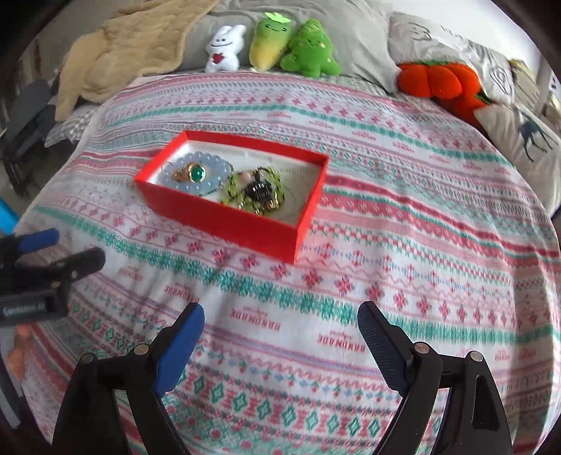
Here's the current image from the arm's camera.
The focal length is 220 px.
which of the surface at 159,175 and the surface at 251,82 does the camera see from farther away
the surface at 251,82

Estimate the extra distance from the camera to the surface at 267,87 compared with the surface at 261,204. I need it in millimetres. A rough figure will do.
162 millimeters

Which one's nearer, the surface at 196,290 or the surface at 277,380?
the surface at 277,380

